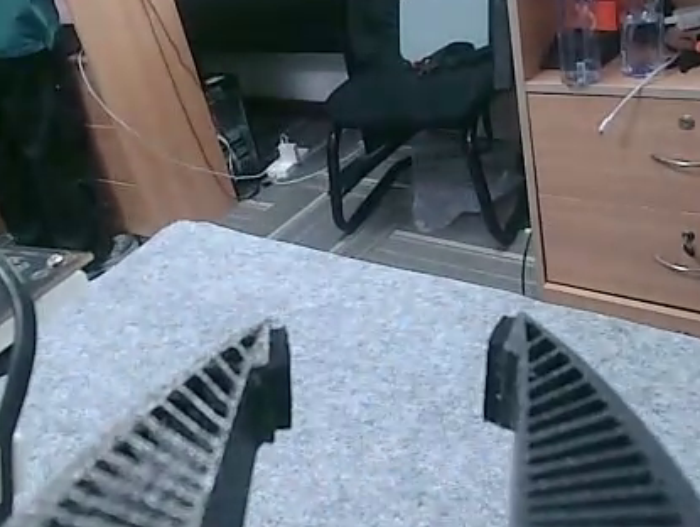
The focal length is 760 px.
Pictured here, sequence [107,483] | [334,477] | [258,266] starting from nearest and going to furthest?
1. [107,483]
2. [334,477]
3. [258,266]

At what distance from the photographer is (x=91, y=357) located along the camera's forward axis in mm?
595

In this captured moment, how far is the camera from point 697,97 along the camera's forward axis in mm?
1014

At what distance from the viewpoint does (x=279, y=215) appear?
2036mm

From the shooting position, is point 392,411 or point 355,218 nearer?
point 392,411

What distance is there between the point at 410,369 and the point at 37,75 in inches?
58.30

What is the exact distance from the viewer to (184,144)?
1970 mm

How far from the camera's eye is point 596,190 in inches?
46.49

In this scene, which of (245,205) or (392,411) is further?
(245,205)

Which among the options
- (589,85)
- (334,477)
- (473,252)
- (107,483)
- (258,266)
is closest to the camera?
(107,483)

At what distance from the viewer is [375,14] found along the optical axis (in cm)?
174.9

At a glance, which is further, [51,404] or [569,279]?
[569,279]

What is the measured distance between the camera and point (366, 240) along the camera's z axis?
1843mm

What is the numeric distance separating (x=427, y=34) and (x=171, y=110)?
67.9cm

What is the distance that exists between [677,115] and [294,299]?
0.70 m

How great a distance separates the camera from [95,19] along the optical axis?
5.503 ft

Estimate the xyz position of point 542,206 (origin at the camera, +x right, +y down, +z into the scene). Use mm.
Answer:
(317, -93, 1254)

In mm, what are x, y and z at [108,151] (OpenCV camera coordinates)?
(-587, -273, 1841)

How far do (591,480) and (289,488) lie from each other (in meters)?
0.37

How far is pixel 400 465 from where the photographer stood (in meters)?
0.44

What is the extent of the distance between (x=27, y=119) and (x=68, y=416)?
1.37m

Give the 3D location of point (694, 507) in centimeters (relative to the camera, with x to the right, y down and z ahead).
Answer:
(3.8, 2.7, 8.6)
